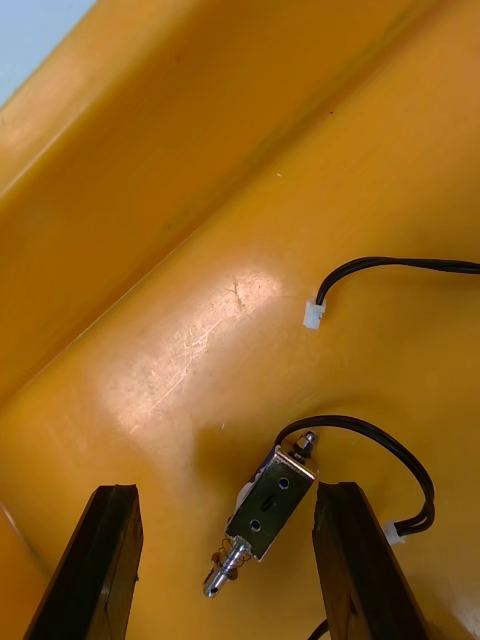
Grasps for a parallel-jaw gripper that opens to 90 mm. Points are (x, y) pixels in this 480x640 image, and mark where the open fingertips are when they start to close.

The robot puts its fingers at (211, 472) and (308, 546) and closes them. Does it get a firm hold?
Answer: Yes

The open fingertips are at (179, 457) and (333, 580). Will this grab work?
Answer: Yes

